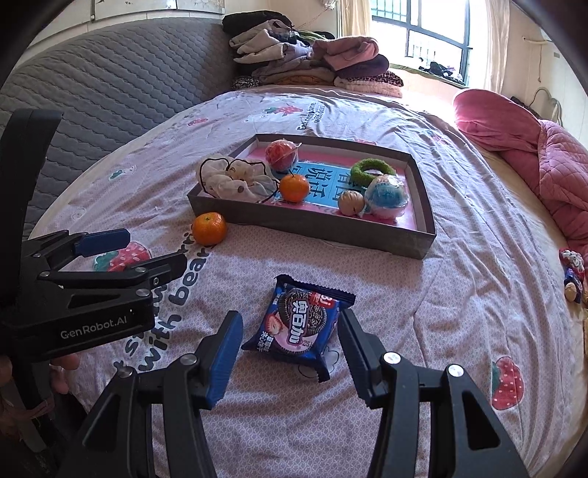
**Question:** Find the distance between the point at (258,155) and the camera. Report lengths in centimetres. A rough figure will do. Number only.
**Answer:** 39

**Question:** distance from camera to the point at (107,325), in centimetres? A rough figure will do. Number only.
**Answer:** 7

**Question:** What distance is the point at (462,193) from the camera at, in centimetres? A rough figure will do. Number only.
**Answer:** 31

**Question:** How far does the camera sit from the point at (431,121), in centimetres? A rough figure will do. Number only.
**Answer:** 56

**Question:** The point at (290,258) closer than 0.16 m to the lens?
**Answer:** no

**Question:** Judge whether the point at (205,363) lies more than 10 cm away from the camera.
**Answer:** no

